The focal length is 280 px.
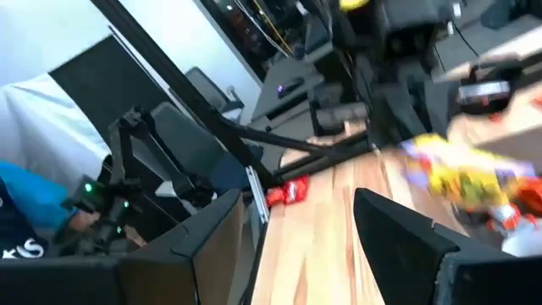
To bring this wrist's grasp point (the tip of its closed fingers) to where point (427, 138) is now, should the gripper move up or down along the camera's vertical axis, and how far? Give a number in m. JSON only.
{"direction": "up", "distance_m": 0.029}

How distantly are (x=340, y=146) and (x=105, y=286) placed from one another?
2.284ft

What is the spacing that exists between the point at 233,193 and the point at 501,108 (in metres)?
0.282

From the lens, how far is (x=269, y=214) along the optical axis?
28.55 inches

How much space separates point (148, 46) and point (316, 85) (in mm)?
637

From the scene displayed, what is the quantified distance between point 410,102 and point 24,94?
2.293 meters

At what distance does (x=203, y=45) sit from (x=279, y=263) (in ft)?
10.466

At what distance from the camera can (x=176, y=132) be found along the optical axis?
1913 mm

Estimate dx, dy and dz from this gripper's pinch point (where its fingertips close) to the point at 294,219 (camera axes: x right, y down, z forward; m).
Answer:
(0.032, 0.141, 0.544)

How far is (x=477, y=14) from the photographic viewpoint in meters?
2.445

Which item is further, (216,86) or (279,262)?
(216,86)

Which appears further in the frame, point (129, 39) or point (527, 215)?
point (129, 39)

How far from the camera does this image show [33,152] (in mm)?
1655

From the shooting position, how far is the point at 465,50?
2.156 metres

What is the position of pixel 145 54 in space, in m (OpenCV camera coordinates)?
(-0.285, -0.213, 0.594)

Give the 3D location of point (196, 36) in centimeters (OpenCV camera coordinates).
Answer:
(-93.8, -136.4, 319.9)

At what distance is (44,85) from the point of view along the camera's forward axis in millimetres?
1892

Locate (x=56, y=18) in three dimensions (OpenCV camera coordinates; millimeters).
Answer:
(-1652, -1008, 2042)

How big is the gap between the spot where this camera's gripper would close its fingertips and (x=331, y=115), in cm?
17.3

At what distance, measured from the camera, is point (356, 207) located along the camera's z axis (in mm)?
104

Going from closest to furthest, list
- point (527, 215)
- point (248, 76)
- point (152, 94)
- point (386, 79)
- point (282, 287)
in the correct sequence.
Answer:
point (386, 79) < point (527, 215) < point (282, 287) < point (152, 94) < point (248, 76)

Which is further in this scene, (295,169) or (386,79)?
(295,169)

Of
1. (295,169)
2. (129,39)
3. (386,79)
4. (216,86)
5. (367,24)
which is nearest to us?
(386,79)

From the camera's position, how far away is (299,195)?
702mm

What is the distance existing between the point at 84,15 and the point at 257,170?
91.18 inches

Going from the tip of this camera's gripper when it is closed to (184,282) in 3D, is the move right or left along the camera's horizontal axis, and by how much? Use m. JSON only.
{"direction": "left", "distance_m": 0.029}

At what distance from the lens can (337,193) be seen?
630mm
